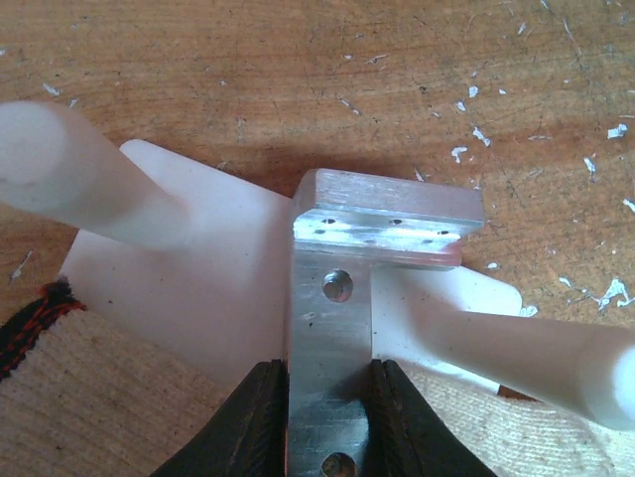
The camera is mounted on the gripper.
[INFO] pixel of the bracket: (387, 213)
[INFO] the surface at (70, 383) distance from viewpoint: 9.7 cm
